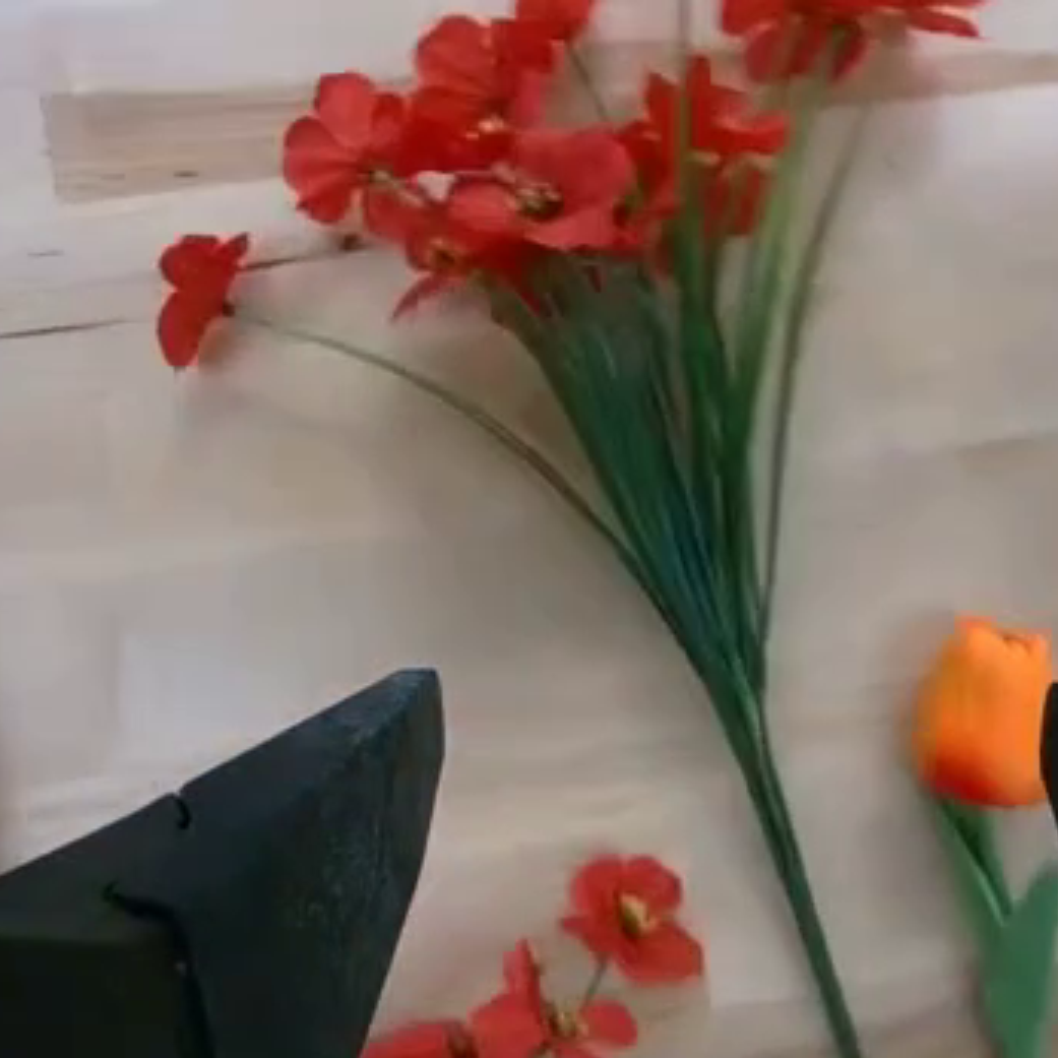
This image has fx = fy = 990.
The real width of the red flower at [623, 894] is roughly 1.1 inches.
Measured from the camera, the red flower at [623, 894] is 9.7 inches away.
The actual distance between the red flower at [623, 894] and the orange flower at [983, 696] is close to 4.0 inches.
